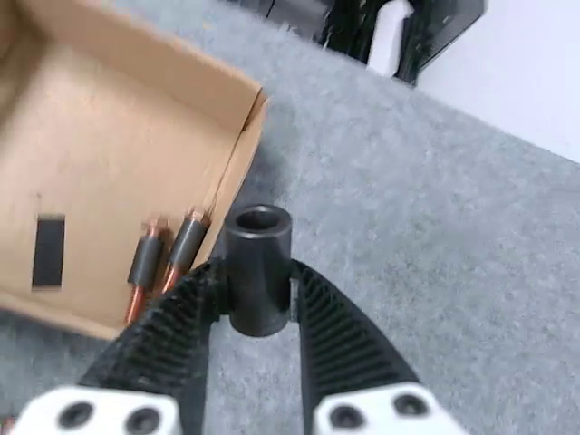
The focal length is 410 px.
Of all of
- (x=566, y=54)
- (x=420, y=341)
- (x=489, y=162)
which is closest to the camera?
(x=420, y=341)

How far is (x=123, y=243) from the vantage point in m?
0.29

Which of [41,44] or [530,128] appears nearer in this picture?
[41,44]

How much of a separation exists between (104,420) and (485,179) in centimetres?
40.5

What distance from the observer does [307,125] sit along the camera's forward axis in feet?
1.19

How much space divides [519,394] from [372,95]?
29.8 cm

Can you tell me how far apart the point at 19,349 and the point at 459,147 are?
1.309ft

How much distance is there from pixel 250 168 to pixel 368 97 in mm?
136

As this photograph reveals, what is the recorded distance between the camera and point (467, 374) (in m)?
0.35

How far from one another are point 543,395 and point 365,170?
255 mm

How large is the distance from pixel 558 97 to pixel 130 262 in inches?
22.92

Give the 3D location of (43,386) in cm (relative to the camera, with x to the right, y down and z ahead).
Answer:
(-15.5, 11.2, 26.5)

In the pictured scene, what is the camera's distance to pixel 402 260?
362 millimetres

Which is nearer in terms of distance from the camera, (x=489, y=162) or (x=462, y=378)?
(x=462, y=378)

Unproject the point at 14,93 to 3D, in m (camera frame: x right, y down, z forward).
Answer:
(-0.193, -0.085, 0.295)

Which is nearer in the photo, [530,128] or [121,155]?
[121,155]

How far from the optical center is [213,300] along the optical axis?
120mm

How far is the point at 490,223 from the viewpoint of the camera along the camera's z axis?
39.3cm

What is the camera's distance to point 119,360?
0.290 ft

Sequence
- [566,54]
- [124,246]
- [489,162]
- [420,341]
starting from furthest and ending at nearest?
[566,54] → [489,162] → [420,341] → [124,246]

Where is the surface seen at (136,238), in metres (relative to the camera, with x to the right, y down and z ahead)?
(-0.106, 0.019, 0.297)

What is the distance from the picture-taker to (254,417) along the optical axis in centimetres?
29.5

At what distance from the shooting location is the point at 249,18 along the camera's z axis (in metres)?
0.36
